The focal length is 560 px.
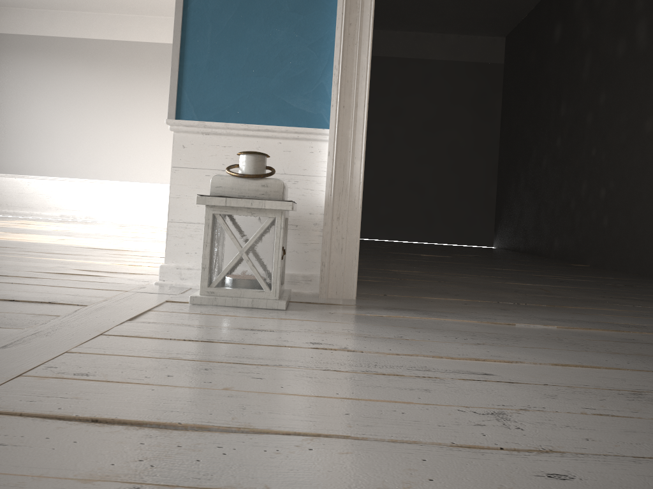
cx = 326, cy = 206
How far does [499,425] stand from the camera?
2.69ft

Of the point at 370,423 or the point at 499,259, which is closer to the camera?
the point at 370,423

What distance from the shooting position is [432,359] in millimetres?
1192

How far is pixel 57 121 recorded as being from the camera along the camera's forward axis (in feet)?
26.5

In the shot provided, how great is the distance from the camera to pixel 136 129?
8077mm

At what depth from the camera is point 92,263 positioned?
8.57 feet

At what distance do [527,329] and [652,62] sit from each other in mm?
3457

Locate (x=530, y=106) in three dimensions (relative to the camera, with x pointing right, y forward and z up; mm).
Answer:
(2454, 6775, 1202)

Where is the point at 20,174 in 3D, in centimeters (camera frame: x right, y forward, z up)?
(-438, 808, 45)

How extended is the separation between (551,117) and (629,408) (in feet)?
18.6

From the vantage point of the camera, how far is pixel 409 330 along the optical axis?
1.48 metres

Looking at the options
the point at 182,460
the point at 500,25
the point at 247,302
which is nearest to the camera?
the point at 182,460

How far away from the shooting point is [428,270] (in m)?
3.40

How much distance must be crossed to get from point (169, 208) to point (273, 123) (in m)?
0.48

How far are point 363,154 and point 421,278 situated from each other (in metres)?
1.10

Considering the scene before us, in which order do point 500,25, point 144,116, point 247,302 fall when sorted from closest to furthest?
1. point 247,302
2. point 500,25
3. point 144,116

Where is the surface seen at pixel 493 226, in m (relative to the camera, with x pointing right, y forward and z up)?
(2.37, 7.99, -0.30)

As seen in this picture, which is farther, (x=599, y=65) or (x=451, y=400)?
(x=599, y=65)

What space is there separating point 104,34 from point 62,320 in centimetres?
775

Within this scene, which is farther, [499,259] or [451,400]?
[499,259]

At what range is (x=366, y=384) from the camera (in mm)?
984

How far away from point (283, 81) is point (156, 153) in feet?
21.2

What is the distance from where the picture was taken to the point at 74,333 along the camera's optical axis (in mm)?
1207
